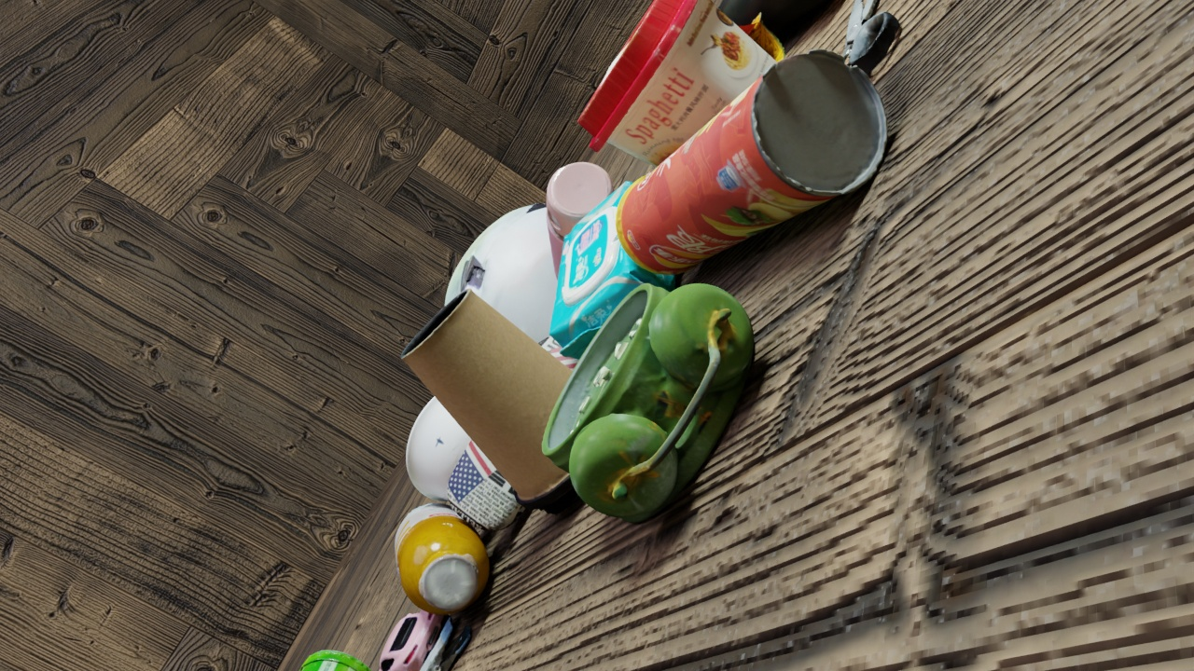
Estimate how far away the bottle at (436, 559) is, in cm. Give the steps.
Opposite edges: (441, 504), (441, 614)
Actual size parallel to the image plane ≈ 8.5 cm
Size in the image = 614 - 504 = 110 px
Focal length ≈ 860 px
Depth = focal length × actual size / size in the image = 860 × 8.5 / 110 = 66.5 cm
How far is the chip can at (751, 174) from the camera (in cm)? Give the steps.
Opposite edges: (616, 226), (881, 101)
Actual size parallel to the image plane ≈ 16.7 cm
Size in the image = √((881 - 616)² + (226 - 101)²) = 293 px
Depth = focal length × actual size / size in the image = 860 × 16.7 / 293 = 49.0 cm
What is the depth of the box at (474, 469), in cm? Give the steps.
Opposite edges: (576, 359), (462, 514)
Actual size parallel to the image plane ≈ 14.8 cm
Size in the image = √((576 - 462)² + (514 - 359)²) = 192 px
Depth = focal length × actual size / size in the image = 860 × 14.8 / 192 = 66.3 cm
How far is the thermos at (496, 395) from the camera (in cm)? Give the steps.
Opposite edges: (432, 319), (568, 478)
Actual size parallel to the image plane ≈ 13.3 cm
Size in the image = √((568 - 432)² + (478 - 319)²) = 209 px
Depth = focal length × actual size / size in the image = 860 × 13.3 / 209 = 54.7 cm
